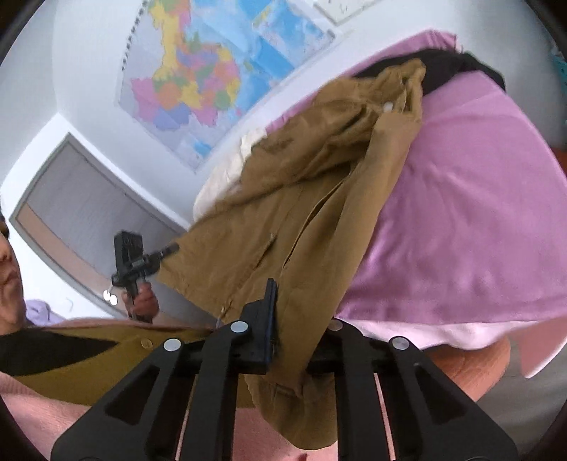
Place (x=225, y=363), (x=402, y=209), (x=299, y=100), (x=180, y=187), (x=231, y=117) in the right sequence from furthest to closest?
(x=180, y=187), (x=231, y=117), (x=299, y=100), (x=402, y=209), (x=225, y=363)

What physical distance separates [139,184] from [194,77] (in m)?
1.194

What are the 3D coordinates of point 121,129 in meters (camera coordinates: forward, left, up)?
(0.909, 0.926, 0.581)

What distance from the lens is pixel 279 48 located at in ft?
1.478

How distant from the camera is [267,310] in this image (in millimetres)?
92

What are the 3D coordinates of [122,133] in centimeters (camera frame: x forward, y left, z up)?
(94.2, 94.4, 57.2)

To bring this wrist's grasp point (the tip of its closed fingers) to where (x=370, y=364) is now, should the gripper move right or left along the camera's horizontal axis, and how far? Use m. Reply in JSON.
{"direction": "right", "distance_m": 0.027}

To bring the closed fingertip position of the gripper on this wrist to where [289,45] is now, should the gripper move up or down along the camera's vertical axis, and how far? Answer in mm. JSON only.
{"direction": "up", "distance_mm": 540}

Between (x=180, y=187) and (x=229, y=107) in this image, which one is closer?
(x=229, y=107)

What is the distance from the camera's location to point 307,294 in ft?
0.304

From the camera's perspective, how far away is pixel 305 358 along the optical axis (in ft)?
0.239

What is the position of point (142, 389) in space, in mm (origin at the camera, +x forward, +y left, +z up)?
(48, 47, -53)

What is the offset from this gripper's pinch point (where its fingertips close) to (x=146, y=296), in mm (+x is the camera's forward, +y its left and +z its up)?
(269, 297, -107)

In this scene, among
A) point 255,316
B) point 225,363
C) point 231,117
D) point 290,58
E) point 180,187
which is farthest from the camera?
point 180,187

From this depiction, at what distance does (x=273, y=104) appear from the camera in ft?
2.064

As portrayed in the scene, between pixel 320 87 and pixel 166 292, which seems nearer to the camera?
pixel 320 87

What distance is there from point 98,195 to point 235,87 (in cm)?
144.4

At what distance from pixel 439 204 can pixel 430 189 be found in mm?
19

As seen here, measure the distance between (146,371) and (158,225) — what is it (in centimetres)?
179.3

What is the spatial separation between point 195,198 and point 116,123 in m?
0.714

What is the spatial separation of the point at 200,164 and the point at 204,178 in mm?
104

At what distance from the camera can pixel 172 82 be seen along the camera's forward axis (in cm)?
61.2

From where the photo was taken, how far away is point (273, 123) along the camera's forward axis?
0.680m

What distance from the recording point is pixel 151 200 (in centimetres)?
152.9

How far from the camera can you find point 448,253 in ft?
0.409

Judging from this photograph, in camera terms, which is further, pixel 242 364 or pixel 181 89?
pixel 181 89

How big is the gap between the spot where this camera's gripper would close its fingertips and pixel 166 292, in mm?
1698
